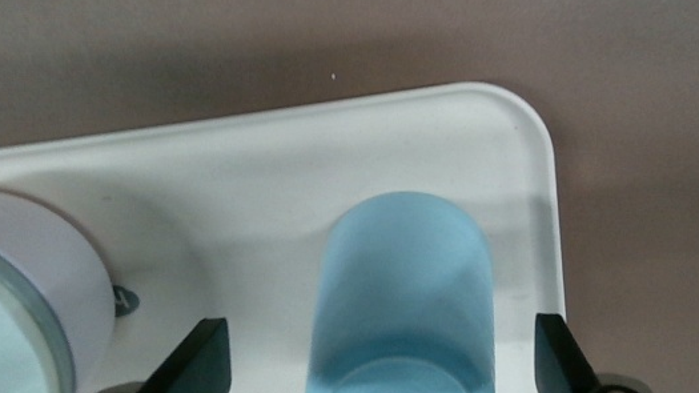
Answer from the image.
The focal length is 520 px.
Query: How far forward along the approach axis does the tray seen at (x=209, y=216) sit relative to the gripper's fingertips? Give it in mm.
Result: 59
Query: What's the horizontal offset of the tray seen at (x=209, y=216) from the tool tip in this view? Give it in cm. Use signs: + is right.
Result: -7.9
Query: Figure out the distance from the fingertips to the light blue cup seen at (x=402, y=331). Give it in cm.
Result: 2.1
